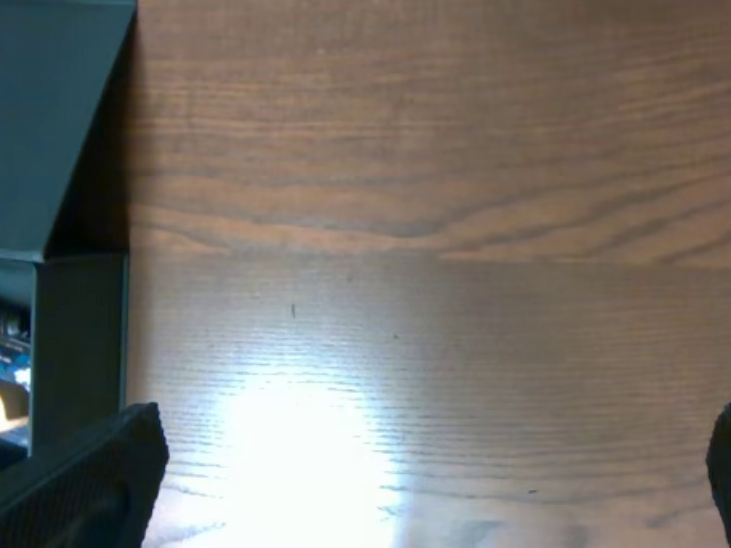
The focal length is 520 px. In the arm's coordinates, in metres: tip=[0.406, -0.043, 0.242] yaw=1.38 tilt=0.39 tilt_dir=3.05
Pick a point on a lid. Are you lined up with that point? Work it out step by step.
Lid: at (13, 34)
Where the gripper would land: (426, 294)
Offset right in the picture ≈ -0.272 m
Offset up in the picture ≈ 0.168 m
Picture right, in the arm's axes = (cos(yaw), sin(yaw)) = (cos(1.38), sin(1.38)) = (0.190, 0.982)
Picture up, in the arm's axes = (-sin(yaw), cos(yaw)) = (-0.982, 0.190)
Move = offset right × picture right + offset up × picture up = -0.272 × (0.190, 0.982) + 0.168 × (-0.982, 0.190) = (-0.217, -0.235) m
Goal = tip + move = (0.406, -0.043) + (-0.217, -0.235) = (0.189, -0.278) m
Distance to move = √((-0.217)² + (-0.235)²) = 0.320 m
Lined up (within 0.02 m)? 0.320 ≥ 0.02, so no
